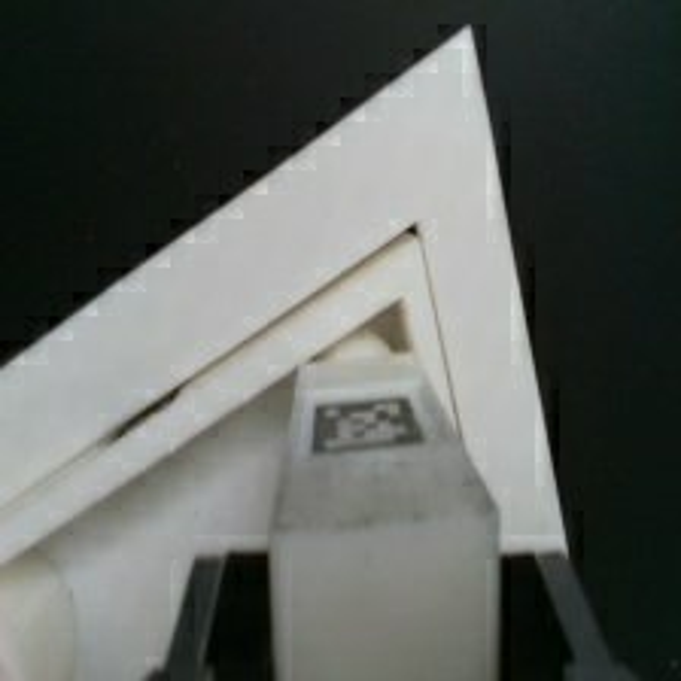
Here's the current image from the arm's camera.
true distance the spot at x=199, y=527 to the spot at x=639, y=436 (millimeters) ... 144
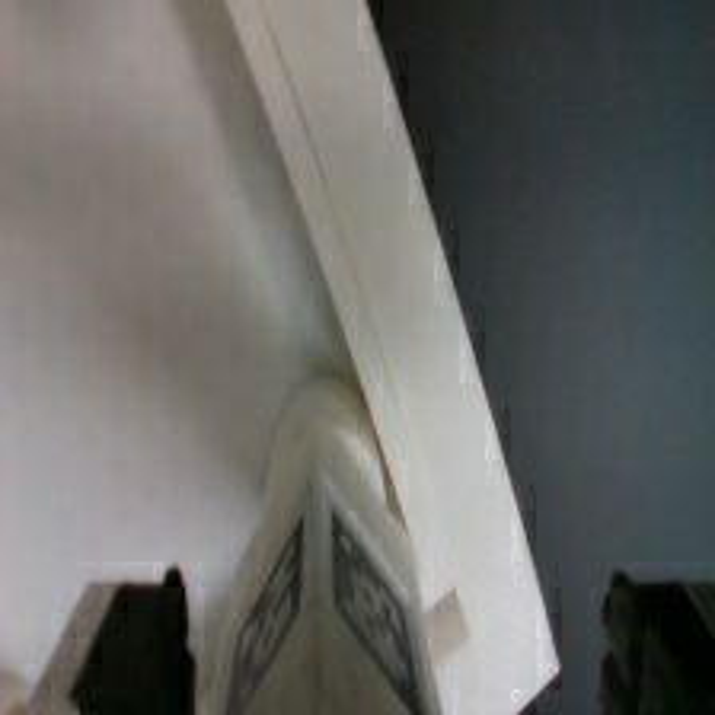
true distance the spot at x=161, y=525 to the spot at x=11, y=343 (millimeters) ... 51
